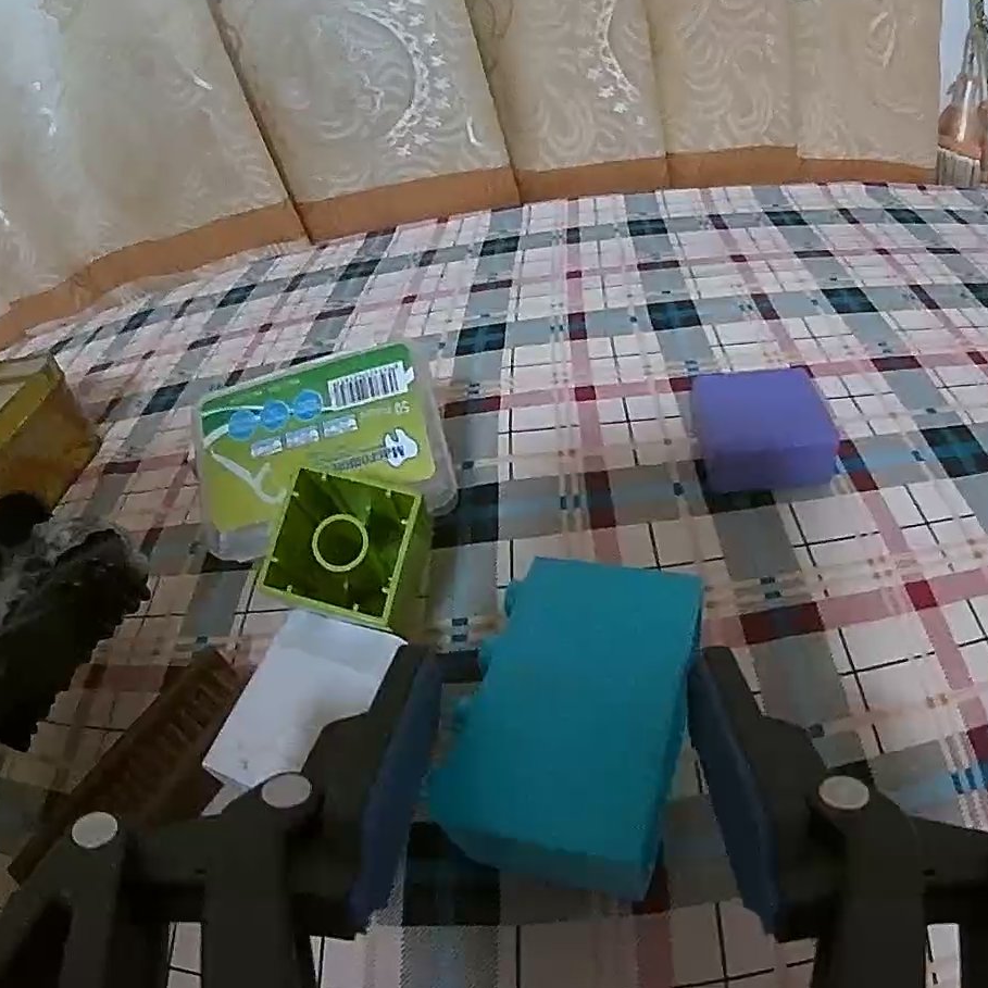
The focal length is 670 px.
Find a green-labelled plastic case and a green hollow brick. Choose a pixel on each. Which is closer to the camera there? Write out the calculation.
Green-labelled plastic case: pixel (325, 428), depth: about 18.7 cm
Green hollow brick: pixel (347, 548), depth: about 14.8 cm
Comparison: 14.8 < 18.7
Closer to the camera: green hollow brick
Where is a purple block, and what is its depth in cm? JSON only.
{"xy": [760, 428], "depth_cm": 19.2}
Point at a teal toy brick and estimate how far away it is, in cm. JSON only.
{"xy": [570, 733], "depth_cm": 11.6}
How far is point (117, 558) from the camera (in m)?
0.15
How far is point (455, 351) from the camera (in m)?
0.28
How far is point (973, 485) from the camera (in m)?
0.19
